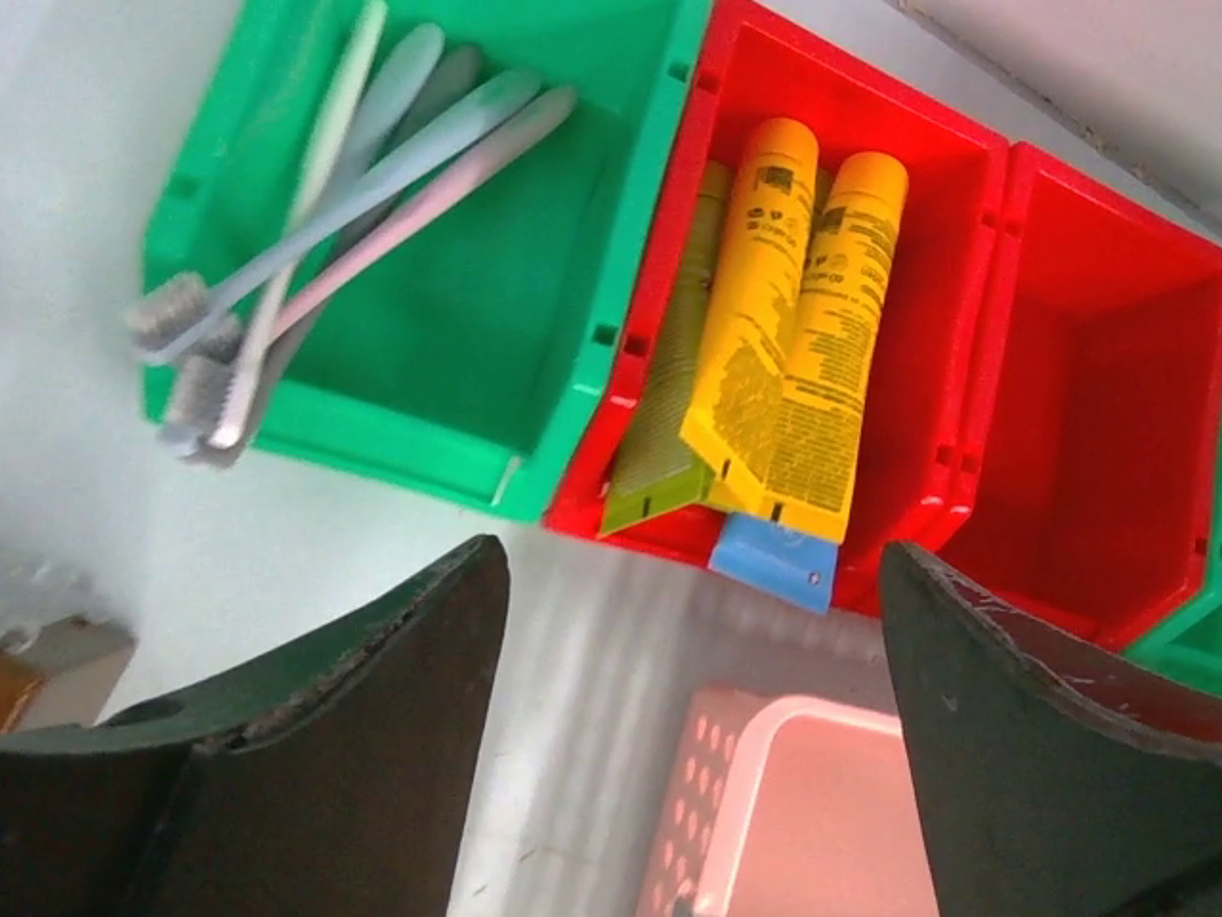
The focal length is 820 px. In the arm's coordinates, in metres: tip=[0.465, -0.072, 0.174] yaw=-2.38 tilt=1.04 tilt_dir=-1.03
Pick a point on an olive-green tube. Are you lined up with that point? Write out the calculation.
Olive-green tube: at (657, 430)
Where the gripper would land, going straight down: (538, 567)
Error right in the image: about 0.026 m
Error up in the image: about 0.042 m
Image right, in the arm's axes = (cos(yaw), sin(yaw)) = (cos(-2.38), sin(-2.38)) = (-0.724, -0.690)
Image up, in the arm's axes = (-sin(yaw), cos(yaw)) = (0.690, -0.724)
Move = error right * image right + error up * image up = 0.026 * (-0.724, -0.690) + 0.042 * (0.690, -0.724) = (0.010, -0.048) m
Goal = tip + move = (0.465, -0.072) + (0.010, -0.048) = (0.475, -0.120) m
Distance to move = sqrt(0.010^2 + (-0.048)^2) = 0.049 m
Lined up (within 0.02 m)? 0.049 >= 0.02, so no
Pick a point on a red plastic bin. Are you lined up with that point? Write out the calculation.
Red plastic bin: at (938, 363)
Where the gripper would land, going straight down: (538, 567)
Error right in the image: about 0.125 m
Error up in the image: about 0.069 m
Image right, in the arm's axes = (cos(yaw), sin(yaw)) = (cos(-2.38), sin(-2.38)) = (-0.724, -0.690)
Image up, in the arm's axes = (-sin(yaw), cos(yaw)) = (0.690, -0.724)
Move = error right * image right + error up * image up = 0.125 * (-0.724, -0.690) + 0.069 * (0.690, -0.724) = (-0.043, -0.136) m
Goal = tip + move = (0.465, -0.072) + (-0.043, -0.136) = (0.422, -0.208) m
Distance to move = sqrt((-0.043)^2 + (-0.136)^2) = 0.143 m
Lined up (within 0.02 m)? 0.143 >= 0.02, so no
